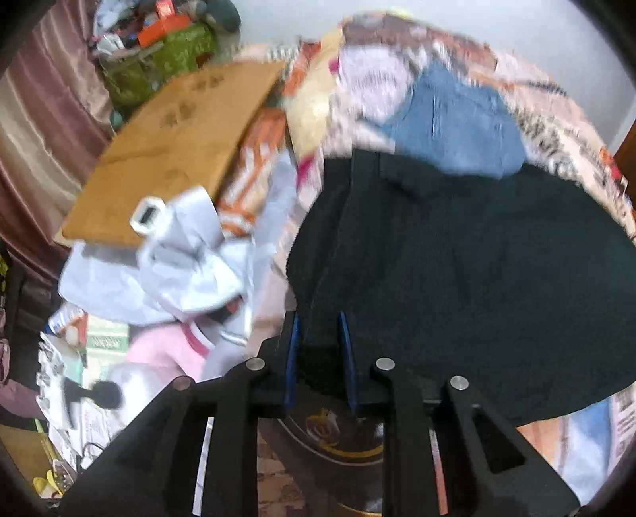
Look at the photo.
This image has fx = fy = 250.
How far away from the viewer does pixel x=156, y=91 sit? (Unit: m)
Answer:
0.83
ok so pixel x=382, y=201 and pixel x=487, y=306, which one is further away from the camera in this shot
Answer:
pixel x=382, y=201
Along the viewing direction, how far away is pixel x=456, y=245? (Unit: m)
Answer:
0.15
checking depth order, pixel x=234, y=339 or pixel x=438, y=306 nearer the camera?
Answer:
pixel x=438, y=306
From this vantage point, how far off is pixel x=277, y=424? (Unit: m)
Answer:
0.13
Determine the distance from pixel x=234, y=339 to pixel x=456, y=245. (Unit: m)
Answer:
0.17
